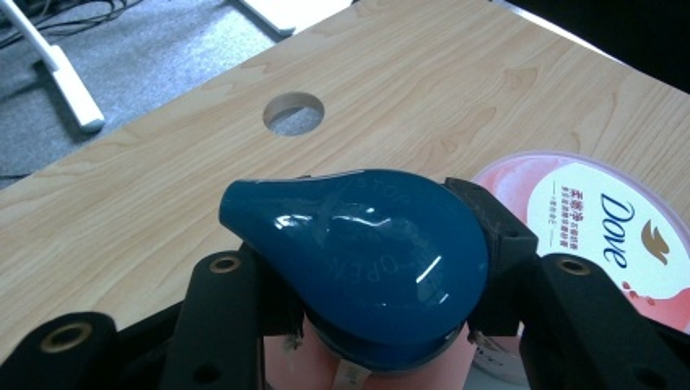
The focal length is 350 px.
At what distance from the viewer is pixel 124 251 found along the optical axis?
0.739 feet

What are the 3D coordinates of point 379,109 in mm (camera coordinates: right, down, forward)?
(28, -70, 287)

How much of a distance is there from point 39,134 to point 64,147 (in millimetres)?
120

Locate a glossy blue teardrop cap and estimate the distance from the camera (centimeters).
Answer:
[358, 244], 6.9 centimeters

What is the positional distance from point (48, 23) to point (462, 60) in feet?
6.163

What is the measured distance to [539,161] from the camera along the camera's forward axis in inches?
6.52

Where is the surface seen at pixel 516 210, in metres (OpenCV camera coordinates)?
(0.074, 0.006, 0.151)

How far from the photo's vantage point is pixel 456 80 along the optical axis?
30.4 centimetres

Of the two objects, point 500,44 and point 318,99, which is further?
point 500,44

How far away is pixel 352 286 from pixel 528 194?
120mm

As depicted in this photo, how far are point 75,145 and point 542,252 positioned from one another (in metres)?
1.333

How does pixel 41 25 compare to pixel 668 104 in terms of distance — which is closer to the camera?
pixel 668 104

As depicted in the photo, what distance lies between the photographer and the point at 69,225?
0.237 m

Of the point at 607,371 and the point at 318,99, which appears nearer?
the point at 607,371

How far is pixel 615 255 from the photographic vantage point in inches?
5.49

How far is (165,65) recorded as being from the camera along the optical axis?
4.247 feet

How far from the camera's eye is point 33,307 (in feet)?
0.679

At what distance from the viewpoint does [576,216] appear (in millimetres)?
149
